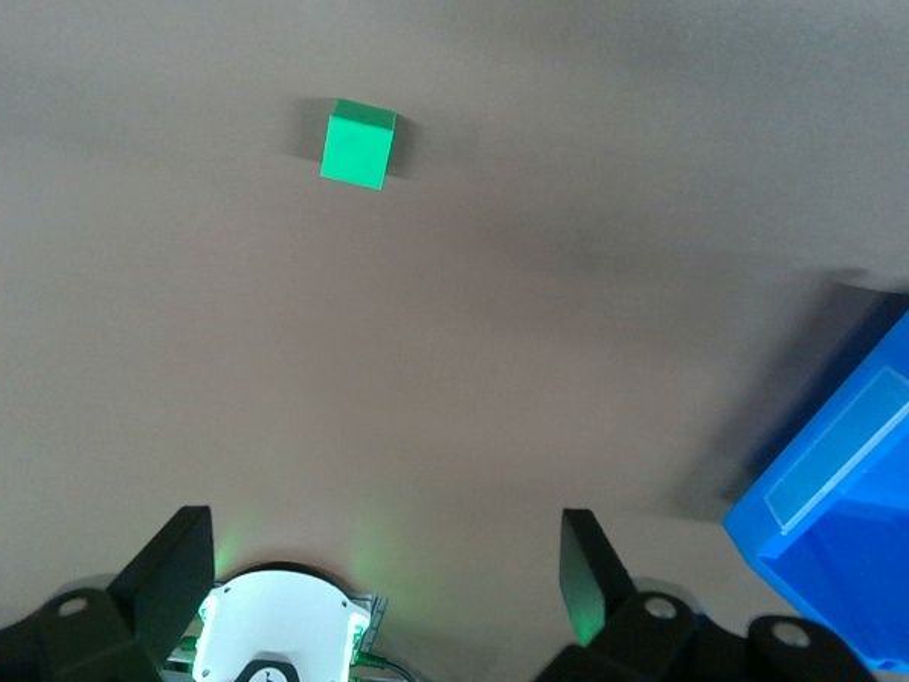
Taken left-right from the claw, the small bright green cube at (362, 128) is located 23 millimeters left.
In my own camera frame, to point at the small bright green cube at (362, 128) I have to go up.
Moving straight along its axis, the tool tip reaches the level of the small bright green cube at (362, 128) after 165 millimeters.
